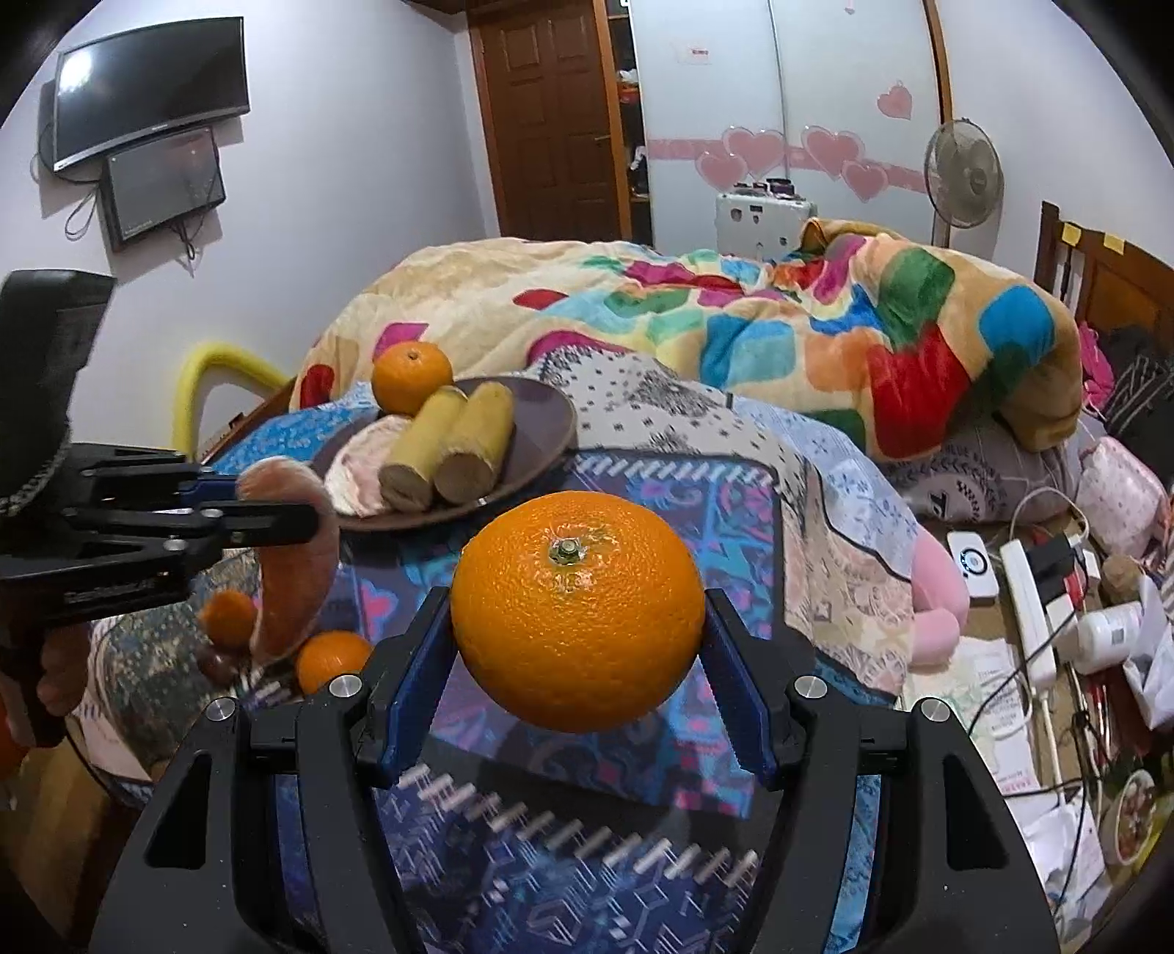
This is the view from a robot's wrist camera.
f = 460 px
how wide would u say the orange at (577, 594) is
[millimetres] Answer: 58 millimetres
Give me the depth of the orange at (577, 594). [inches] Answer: 3.6 inches
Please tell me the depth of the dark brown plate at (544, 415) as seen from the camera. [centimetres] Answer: 30.8 centimetres
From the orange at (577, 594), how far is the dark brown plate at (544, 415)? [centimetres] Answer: 22.9 centimetres
